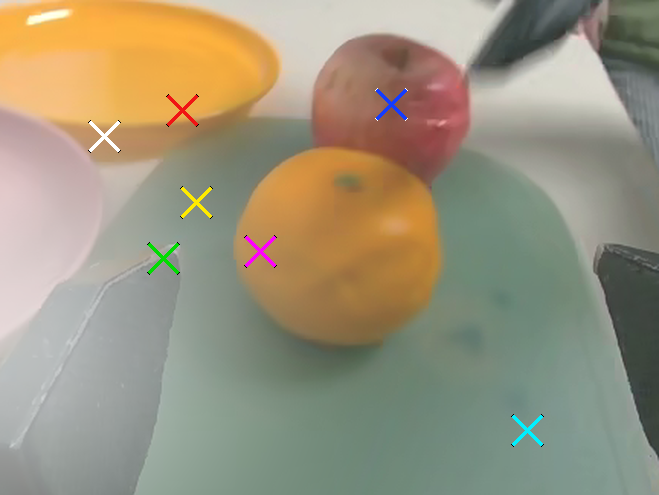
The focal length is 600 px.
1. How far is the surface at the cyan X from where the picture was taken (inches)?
8.1 inches
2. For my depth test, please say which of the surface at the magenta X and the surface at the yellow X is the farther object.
the surface at the yellow X
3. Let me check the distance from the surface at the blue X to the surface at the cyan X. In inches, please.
5.5 inches
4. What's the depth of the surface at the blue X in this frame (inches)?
10.2 inches
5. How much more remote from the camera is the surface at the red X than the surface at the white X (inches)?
2.1 inches
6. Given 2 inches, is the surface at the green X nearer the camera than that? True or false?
false
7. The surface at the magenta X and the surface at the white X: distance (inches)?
5.6 inches
